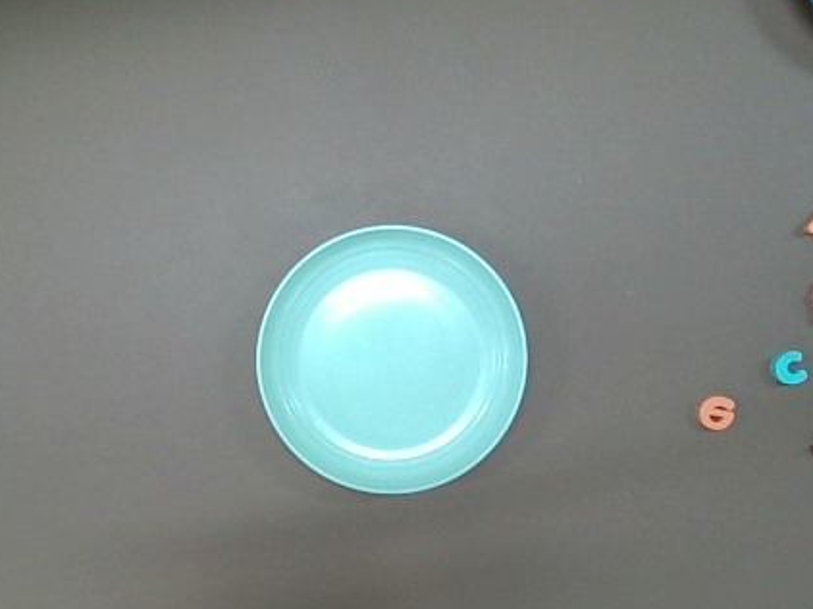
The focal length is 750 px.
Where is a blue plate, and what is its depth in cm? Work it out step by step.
Position in the image: (392, 349)
Edge pixels: (257, 359), (526, 359)
Size in pixels = 526 - 257 = 269 px
True size ≈ 19.6 cm
Depth = focal length × true size / size in pixels = 750 × 19.6 / 269 = 54.6 cm
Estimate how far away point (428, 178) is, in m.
0.557
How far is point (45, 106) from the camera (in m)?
0.572
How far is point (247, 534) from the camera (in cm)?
58.5
